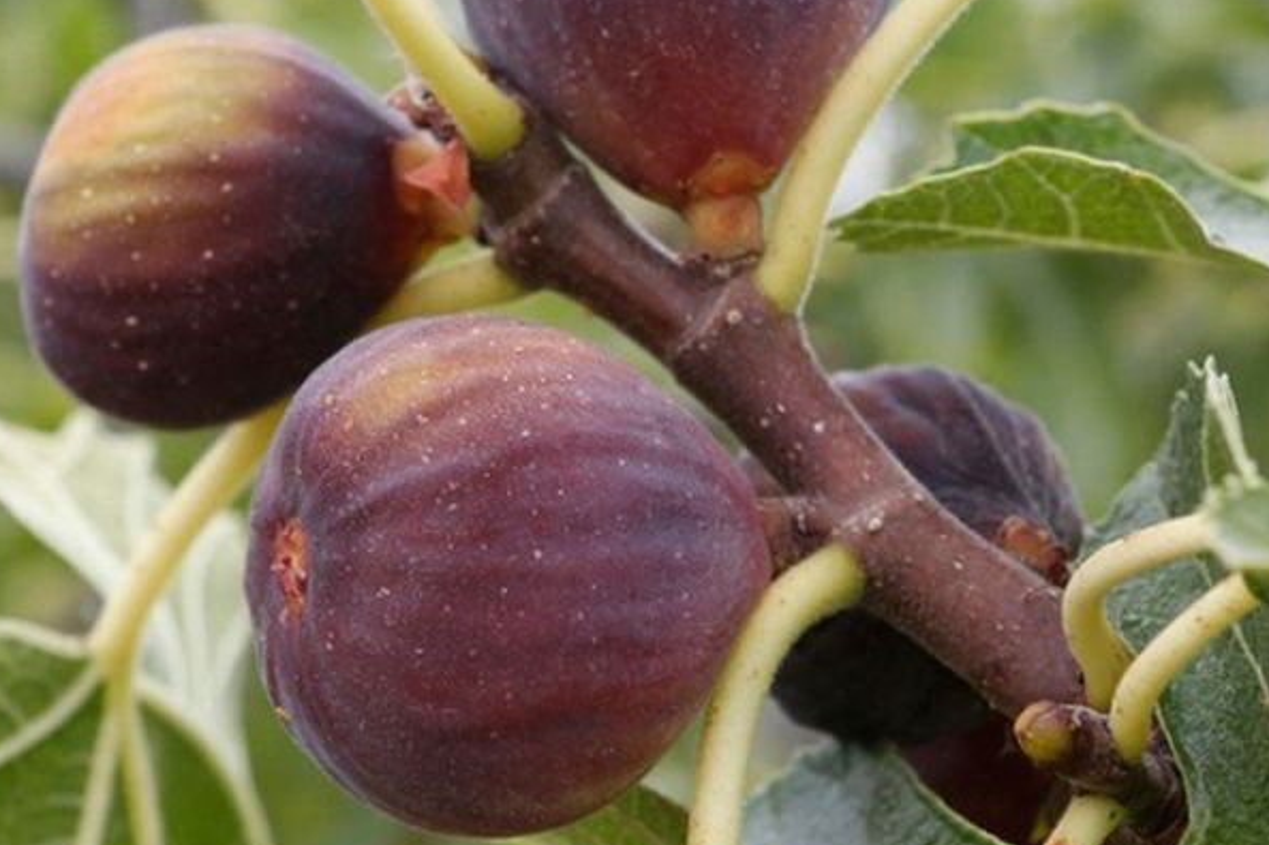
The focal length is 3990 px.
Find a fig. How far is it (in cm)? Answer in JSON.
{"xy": [495, 570], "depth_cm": 34.8}
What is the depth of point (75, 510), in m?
0.519
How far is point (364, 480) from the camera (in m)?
0.352
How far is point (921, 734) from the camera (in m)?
0.399
